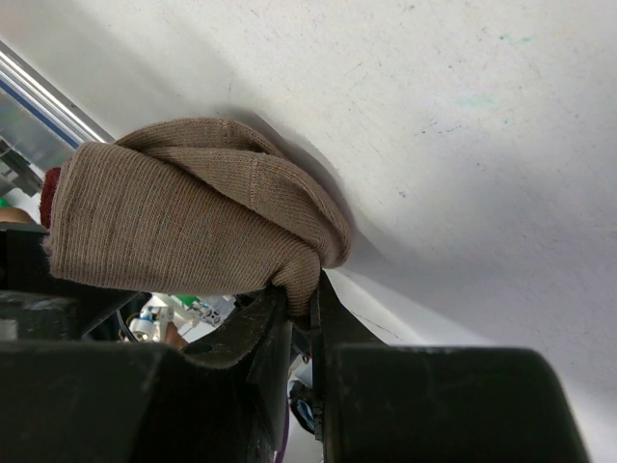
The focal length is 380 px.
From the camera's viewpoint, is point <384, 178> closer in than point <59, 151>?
yep
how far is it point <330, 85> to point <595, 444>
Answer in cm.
7.4 cm
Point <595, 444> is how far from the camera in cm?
2.9 cm
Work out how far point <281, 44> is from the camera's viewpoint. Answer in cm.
8.2 cm
